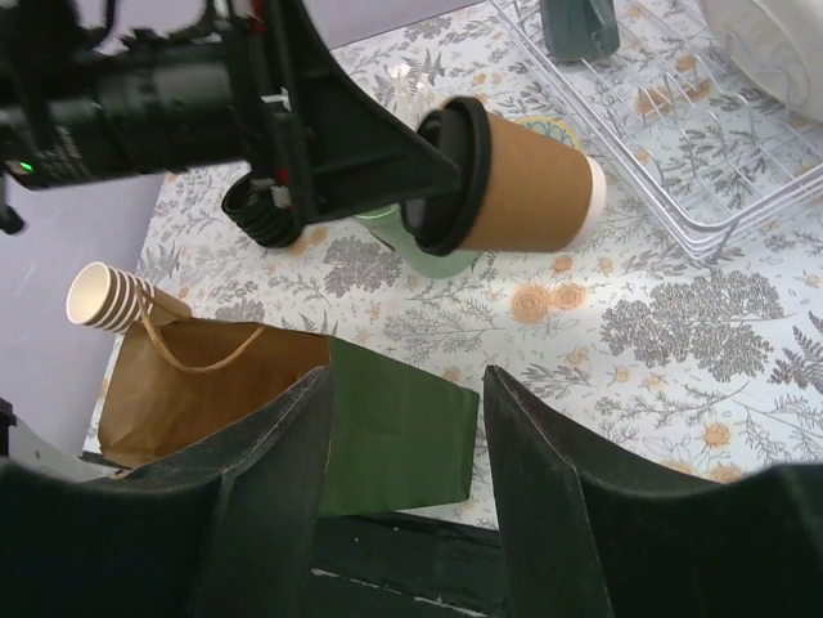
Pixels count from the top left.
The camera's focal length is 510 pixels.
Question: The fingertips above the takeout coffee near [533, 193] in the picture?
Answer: no

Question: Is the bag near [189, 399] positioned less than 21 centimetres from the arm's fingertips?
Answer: no

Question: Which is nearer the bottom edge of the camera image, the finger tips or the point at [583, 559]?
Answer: the point at [583, 559]

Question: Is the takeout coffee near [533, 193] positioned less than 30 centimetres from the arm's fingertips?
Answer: yes

